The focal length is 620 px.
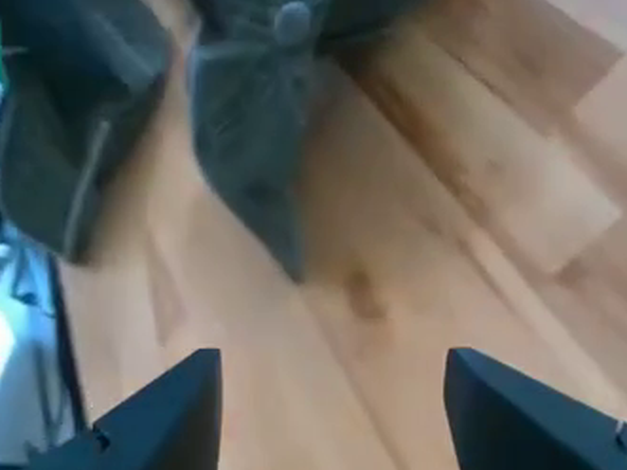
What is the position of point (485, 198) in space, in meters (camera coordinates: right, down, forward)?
(0.077, -0.016, 0.280)

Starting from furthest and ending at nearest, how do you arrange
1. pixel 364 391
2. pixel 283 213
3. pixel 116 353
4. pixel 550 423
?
pixel 116 353 > pixel 283 213 > pixel 364 391 > pixel 550 423

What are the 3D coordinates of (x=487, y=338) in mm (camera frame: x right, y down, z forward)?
(73, 44, 260)

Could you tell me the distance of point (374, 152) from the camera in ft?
1.097

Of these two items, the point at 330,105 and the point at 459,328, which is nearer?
the point at 459,328

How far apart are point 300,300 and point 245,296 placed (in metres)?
0.047

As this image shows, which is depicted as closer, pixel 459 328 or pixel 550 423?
pixel 550 423

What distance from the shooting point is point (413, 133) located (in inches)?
12.57

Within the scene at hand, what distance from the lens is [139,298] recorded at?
456 millimetres

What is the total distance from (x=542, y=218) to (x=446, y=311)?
0.187 feet

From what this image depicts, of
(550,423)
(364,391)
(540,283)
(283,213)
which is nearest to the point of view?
(550,423)

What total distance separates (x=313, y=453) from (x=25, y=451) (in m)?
2.464

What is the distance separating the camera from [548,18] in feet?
0.931

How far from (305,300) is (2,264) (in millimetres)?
2512

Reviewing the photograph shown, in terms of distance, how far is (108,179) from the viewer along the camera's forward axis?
0.539m

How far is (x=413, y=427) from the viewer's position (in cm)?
27.1

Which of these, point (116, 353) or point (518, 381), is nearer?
point (518, 381)

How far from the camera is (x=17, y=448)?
94.30 inches

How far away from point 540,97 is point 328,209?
12.3 cm

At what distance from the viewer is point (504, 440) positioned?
0.084 m

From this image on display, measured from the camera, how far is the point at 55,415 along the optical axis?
2251mm

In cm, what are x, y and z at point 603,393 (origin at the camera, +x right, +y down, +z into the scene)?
(10.4, 5.7, 22.3)

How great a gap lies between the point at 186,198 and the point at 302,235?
0.130 meters
